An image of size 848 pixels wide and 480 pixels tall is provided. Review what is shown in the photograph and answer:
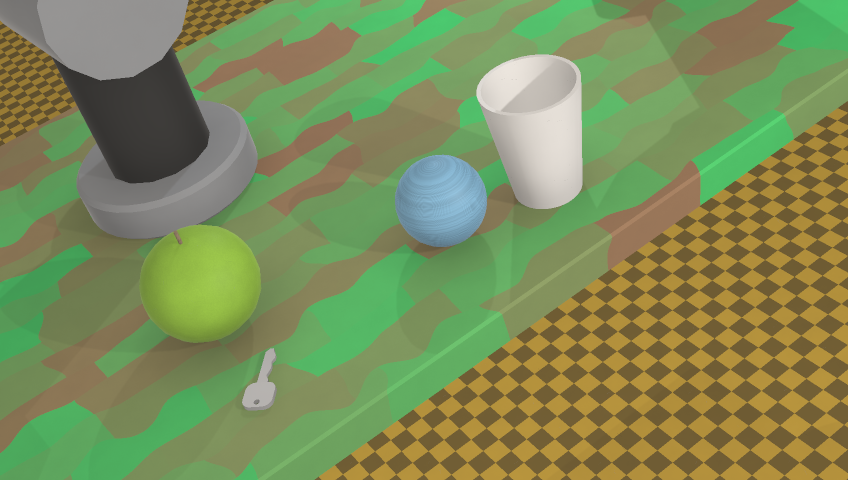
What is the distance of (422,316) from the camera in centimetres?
72.0

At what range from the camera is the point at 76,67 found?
0.743 metres

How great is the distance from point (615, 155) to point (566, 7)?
0.225 m

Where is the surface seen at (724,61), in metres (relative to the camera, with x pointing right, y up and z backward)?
(0.236, 0.140, -0.857)

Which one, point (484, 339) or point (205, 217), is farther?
point (205, 217)

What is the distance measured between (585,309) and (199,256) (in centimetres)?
131.6

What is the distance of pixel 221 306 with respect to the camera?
706 mm

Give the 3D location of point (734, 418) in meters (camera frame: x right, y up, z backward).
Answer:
(0.483, -0.278, -1.698)

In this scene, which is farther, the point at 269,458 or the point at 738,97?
the point at 738,97

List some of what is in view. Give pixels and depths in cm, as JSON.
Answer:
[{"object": "key", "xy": [262, 387], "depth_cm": 70.0}]

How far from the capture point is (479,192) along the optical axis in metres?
0.737

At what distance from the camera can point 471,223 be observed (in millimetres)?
736

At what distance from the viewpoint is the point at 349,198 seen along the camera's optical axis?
2.736 ft

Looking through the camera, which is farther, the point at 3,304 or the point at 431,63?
the point at 431,63

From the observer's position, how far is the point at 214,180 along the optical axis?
2.751ft

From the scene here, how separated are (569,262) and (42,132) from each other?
1.800ft

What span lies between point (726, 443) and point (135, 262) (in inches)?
43.92

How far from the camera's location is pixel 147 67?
0.777 metres
